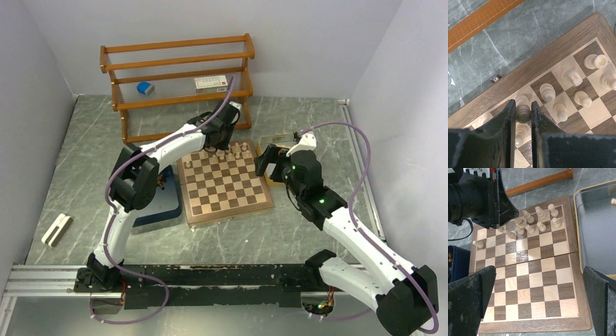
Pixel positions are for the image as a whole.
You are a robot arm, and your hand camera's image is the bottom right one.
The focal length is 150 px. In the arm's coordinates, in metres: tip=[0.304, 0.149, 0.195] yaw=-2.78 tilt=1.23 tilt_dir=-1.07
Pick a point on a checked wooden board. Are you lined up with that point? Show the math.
Checked wooden board: pixel (528, 283)
Going straight down, the gripper lands at: (572, 287)
Gap right in the image ≈ -0.095 m
Gap up in the image ≈ 0.010 m
Image right, in the arm's axes = (cos(yaw), sin(yaw)) = (cos(-2.78), sin(-2.78)) = (-0.935, -0.354)
Image up, in the arm's axes = (-sin(yaw), cos(yaw)) = (0.354, -0.935)
Move = gap right · image right + gap up · image up = -0.095 · (-0.935, -0.354) + 0.010 · (0.354, -0.935) = (0.092, 0.024) m
Goal = tip + move = (0.304, 0.149) + (0.092, 0.024) = (0.396, 0.173) m
Length of the move = √(0.092² + 0.024²) = 0.095 m
Lined up (within 0.02 m)? 0.095 ≥ 0.02, so no
